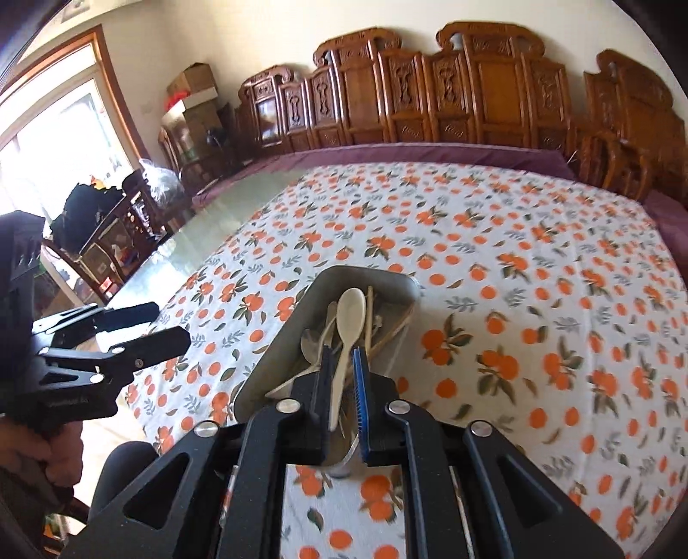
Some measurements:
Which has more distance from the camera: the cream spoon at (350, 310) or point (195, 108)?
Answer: Point (195, 108).
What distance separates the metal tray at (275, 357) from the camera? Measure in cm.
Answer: About 26.1 centimetres.
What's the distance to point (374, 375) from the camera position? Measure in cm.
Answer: About 10.0 centimetres.
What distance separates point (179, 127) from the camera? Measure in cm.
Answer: About 140.3 centimetres.
